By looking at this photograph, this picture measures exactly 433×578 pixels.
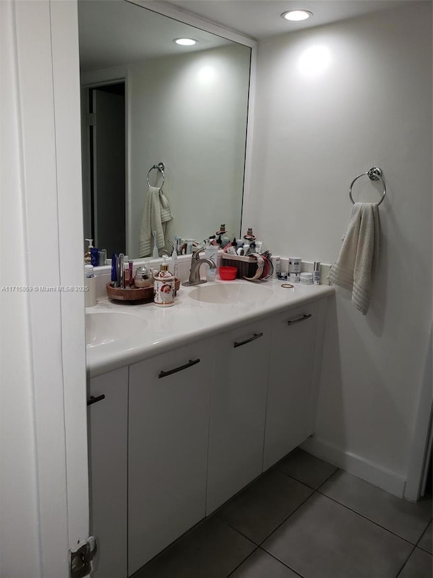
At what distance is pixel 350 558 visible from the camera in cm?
175

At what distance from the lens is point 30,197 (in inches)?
22.0

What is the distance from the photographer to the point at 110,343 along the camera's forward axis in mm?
1357

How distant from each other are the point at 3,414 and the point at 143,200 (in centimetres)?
152

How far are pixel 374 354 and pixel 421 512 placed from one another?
0.71 m

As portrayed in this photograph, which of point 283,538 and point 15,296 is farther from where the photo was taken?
point 283,538

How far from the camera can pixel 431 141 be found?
1.85 meters

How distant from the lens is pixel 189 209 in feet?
7.47

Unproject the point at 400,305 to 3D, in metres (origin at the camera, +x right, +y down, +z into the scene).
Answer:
(0.81, 0.07, 2.02)

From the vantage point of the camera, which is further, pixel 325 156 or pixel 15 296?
pixel 325 156

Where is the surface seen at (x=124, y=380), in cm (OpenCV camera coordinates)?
(-27, 26, 133)

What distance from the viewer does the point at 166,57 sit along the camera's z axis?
6.71 ft

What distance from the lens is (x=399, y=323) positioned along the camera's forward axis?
204 cm

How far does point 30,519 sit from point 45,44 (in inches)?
24.9

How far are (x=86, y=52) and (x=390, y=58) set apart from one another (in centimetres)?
123

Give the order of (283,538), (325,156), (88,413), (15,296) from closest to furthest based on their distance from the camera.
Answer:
(15,296) < (88,413) < (283,538) < (325,156)

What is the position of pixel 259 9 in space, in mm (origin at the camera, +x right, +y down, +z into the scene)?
(180, -1170, 1922)

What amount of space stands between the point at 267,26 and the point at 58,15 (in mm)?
1833

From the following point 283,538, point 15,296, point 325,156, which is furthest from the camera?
point 325,156

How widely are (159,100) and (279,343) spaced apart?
47.6 inches

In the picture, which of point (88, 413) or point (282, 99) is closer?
point (88, 413)

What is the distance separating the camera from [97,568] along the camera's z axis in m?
1.38

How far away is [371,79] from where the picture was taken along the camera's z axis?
1968 millimetres
